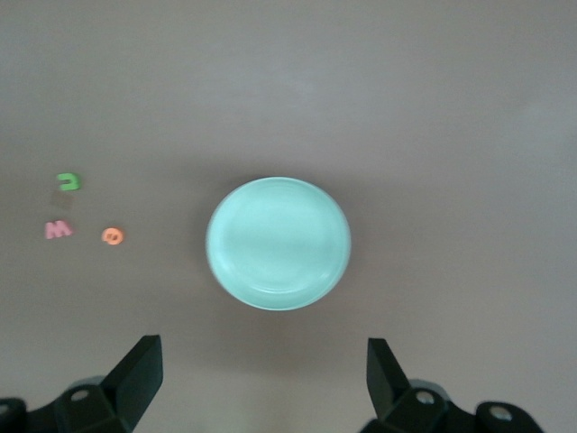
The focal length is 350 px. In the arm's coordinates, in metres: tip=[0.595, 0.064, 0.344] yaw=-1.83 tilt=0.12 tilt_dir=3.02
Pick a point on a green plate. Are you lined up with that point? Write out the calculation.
Green plate: pixel (279, 244)
Going straight down, the gripper lands at: (276, 205)
Gap right in the image ~ 0.002 m
Gap up in the image ~ -0.057 m
Image right, in the arm's axes = (cos(yaw), sin(yaw)) = (cos(-1.83), sin(-1.83)) = (-0.256, -0.967)
Image up, in the arm's axes = (-sin(yaw), cos(yaw)) = (0.967, -0.256)
Move = gap right * image right + gap up * image up = 0.002 * (-0.256, -0.967) + (-0.057) * (0.967, -0.256) = (-0.056, 0.013) m
Goal = tip + move = (0.595, 0.064) + (-0.056, 0.013) = (0.539, 0.077) m
Length of the move = sqrt((-0.056)**2 + 0.013**2) = 0.057 m
Lined up (within 0.02 m)? 0.057 >= 0.02, so no
